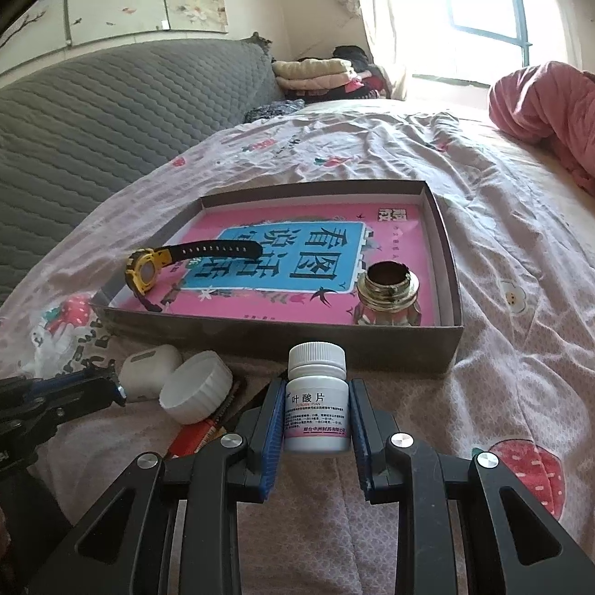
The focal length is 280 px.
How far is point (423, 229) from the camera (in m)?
0.255
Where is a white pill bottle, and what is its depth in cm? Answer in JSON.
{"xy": [318, 391], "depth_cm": 10.5}
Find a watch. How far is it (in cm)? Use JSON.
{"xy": [142, 269], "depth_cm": 23.2}
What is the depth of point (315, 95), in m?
1.430
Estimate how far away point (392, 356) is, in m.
0.150
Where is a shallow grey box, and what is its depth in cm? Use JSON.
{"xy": [427, 350], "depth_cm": 14.0}
